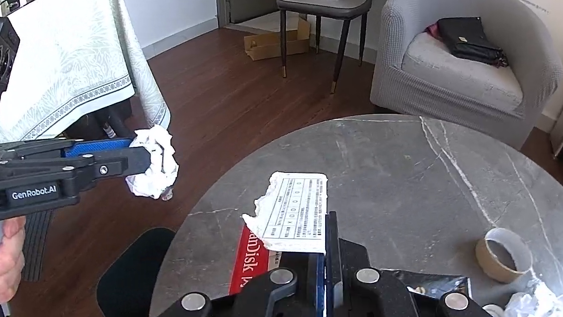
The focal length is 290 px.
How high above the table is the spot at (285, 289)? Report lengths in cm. The spot at (285, 289) is 12.6 cm above the table.
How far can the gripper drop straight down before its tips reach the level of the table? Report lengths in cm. The fingertips are 9.6 cm off the table.
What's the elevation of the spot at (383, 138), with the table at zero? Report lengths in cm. The spot at (383, 138) is 0.0 cm above the table.
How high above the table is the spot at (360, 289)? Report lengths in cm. Measured up from the table, the spot at (360, 289) is at 12.7 cm.
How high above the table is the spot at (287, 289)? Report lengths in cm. Relative to the table, the height of the spot at (287, 289) is 12.6 cm.
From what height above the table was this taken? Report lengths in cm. The lens's height over the table is 20.8 cm.
